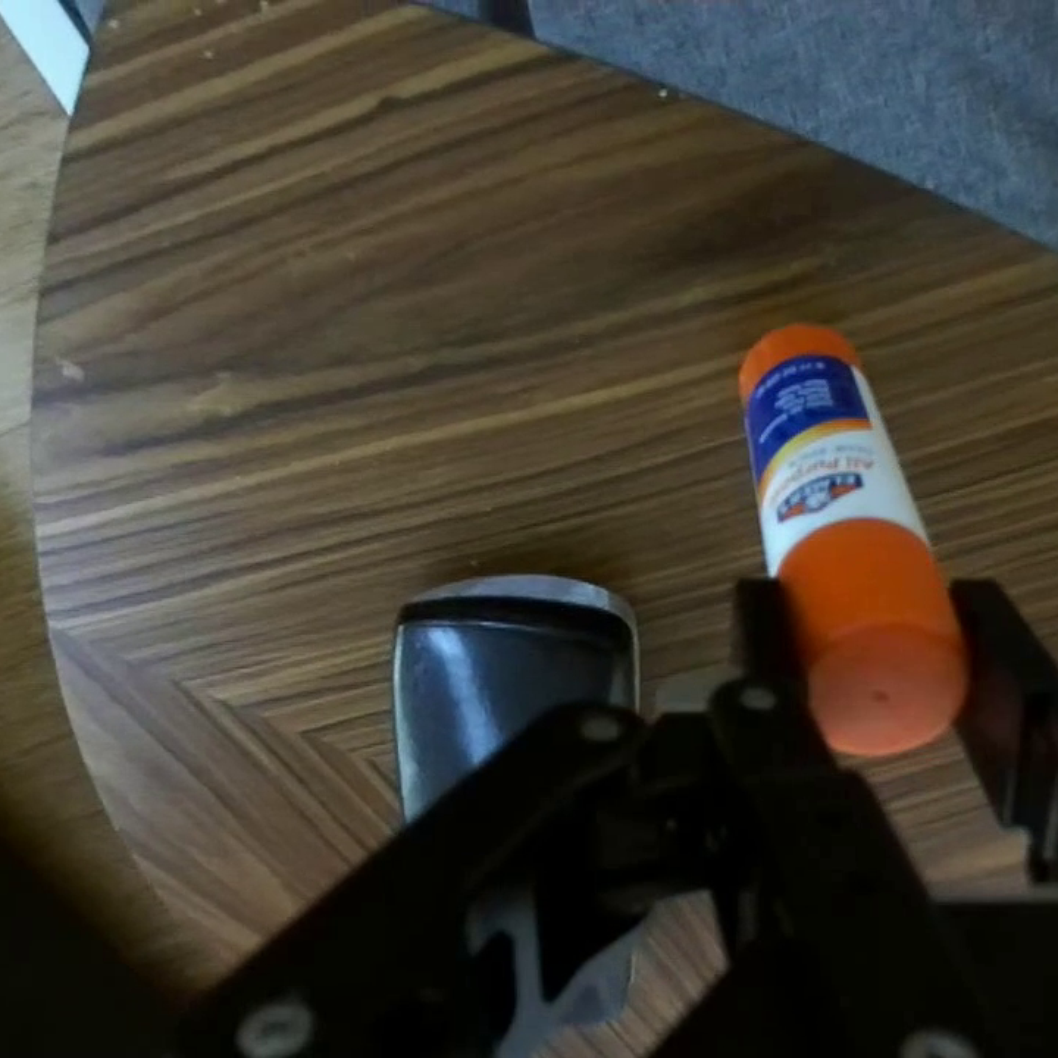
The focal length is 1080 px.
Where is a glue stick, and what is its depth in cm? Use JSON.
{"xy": [839, 523], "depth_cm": 16.8}
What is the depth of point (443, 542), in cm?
27.2
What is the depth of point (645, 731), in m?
0.12
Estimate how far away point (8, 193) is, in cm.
108.5
